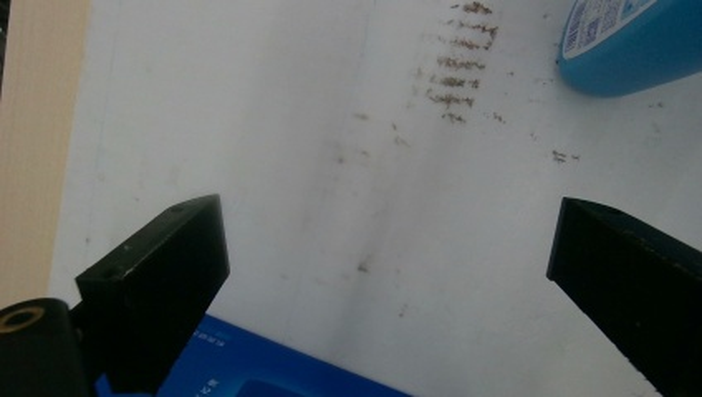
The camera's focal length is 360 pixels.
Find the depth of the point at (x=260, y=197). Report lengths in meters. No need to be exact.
About 0.26 m from the camera.
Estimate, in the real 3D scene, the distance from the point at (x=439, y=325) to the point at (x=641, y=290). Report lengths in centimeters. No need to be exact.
The distance is about 19 cm.
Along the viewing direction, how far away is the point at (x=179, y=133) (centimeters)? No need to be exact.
26 cm, roughly.
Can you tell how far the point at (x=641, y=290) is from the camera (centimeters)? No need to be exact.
I'd estimate 7 cm.
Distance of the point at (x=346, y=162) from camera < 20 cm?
No.
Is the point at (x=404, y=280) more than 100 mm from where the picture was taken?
Yes.
